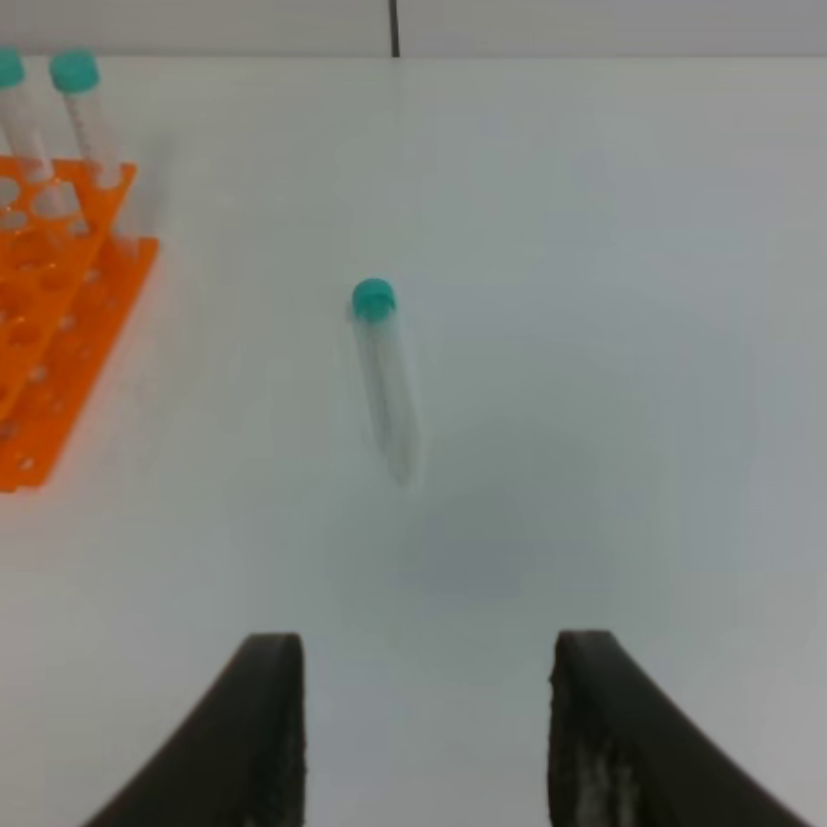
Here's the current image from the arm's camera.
Query: Work out how far the gripper fingertips are from the teal-green cap located at column 72, row 70.
[A] 693 mm [B] 260 mm [C] 424 mm [D] 159 mm
Result: [C] 424 mm
Query: Distance between end-effector fingertips and the test tube located at column 374, row 299?
[A] 416 mm [B] 273 mm
Result: [A] 416 mm
